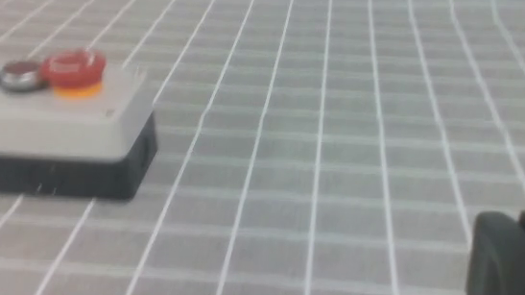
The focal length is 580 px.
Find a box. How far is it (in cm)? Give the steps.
Pixel: (74, 124)
Edge pixels: (74, 50), (74, 197)
Span in the image = 197 - 50 = 147 px
Physical span ~ 9.3 cm
Distance from the camera = focal length * physical span / span in the image = 580 * 9.3 / 147 = 36.7 cm
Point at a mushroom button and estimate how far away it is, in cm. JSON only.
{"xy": [75, 69], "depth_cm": 34.4}
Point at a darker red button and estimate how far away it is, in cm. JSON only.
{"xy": [21, 76], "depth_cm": 34.7}
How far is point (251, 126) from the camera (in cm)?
45.6
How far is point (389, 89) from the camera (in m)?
0.510
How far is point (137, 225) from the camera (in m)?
0.356
